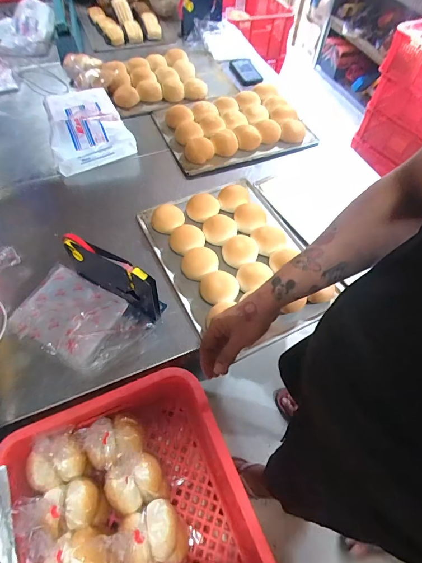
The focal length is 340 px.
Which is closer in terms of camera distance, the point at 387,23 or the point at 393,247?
the point at 393,247

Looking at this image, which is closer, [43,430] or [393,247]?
[393,247]

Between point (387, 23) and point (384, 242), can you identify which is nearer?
point (384, 242)

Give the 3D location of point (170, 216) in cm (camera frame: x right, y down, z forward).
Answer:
(-9.9, -15.7, 81.9)

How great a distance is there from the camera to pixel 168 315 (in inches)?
28.10

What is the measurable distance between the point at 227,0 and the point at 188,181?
153.2 cm

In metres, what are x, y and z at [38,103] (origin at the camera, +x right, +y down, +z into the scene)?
(-0.608, -0.628, 1.187)

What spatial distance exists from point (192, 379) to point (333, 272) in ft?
1.08

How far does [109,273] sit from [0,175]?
750 millimetres

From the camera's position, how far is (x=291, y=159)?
102.7 centimetres

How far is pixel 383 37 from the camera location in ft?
6.51

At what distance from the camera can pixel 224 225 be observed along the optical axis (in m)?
0.81

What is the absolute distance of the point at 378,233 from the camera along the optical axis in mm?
429

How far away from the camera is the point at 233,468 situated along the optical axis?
577mm

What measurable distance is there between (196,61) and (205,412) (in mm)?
1315

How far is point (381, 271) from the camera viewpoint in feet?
1.31

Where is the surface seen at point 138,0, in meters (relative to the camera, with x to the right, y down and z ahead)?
(-0.344, -1.333, 1.601)

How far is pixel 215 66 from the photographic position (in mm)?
1332

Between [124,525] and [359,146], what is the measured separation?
2083 millimetres

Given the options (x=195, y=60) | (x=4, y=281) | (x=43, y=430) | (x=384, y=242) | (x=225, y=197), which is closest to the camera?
(x=384, y=242)

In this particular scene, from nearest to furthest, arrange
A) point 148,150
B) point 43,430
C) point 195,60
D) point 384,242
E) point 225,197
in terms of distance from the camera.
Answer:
point 384,242
point 43,430
point 225,197
point 148,150
point 195,60

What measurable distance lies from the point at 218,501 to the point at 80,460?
0.980ft

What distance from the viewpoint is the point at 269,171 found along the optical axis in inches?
39.88
